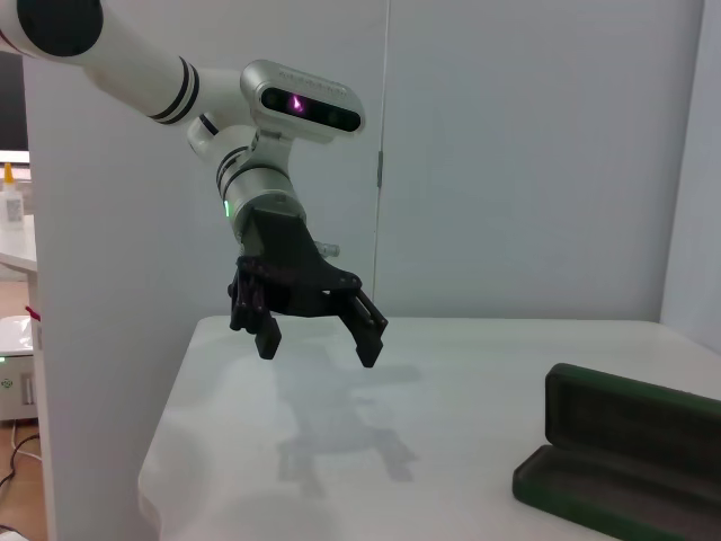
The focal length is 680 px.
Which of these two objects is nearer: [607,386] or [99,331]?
[607,386]

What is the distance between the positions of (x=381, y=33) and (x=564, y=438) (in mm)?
479

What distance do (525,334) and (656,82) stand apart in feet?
1.130

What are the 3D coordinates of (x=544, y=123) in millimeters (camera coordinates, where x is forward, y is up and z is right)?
(818, 178, 211)

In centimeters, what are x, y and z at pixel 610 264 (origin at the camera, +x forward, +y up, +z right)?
(89.2, 1.1, 31.5)

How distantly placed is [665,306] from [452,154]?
0.344m

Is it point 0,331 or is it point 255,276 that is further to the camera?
point 0,331

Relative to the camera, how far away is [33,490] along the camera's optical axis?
1.709 m

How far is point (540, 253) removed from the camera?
0.867m

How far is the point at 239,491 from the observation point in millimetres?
441

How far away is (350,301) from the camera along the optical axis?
0.455 meters

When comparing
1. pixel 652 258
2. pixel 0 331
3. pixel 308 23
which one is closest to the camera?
pixel 308 23

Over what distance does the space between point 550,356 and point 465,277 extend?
16.0 centimetres

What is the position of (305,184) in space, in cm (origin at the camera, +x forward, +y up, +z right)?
(77.6, 10.0, -7.1)

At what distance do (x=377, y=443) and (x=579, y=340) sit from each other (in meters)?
0.376

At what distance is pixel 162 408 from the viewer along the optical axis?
2.663 feet

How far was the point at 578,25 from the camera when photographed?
31.22 inches

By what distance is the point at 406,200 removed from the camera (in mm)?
808

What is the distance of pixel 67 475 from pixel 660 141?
823 millimetres

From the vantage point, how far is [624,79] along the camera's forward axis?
2.704 feet

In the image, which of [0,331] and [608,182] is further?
[0,331]

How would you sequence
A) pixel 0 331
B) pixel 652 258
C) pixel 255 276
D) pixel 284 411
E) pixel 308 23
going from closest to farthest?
pixel 255 276 < pixel 284 411 < pixel 308 23 < pixel 652 258 < pixel 0 331

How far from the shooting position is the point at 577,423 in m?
0.472
